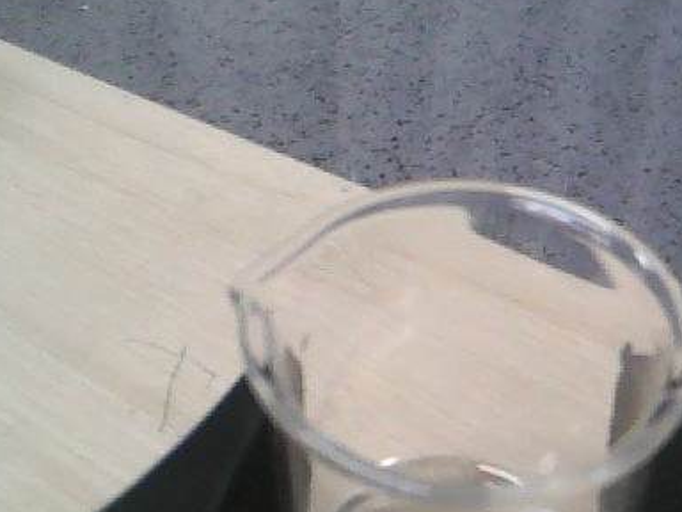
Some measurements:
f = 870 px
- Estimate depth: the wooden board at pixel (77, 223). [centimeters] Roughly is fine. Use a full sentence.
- The wooden board appears at a camera distance of 20 centimeters.
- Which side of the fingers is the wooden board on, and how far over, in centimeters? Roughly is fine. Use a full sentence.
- Compared with the fingertips, the wooden board sits off to the side by 9 centimeters left.
